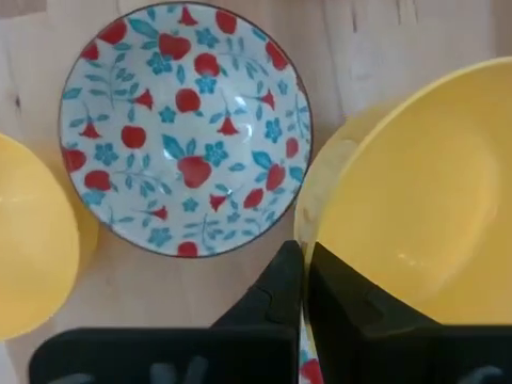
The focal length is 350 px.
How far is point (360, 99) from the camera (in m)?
0.212
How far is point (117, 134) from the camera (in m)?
0.191
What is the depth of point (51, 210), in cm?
22.4
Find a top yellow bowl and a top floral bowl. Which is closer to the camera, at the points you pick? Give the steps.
Top yellow bowl: pixel (465, 214), depth ≈ 14.9 cm
Top floral bowl: pixel (186, 121), depth ≈ 20.6 cm
Comparison: 14.9 < 20.6
Closer: top yellow bowl
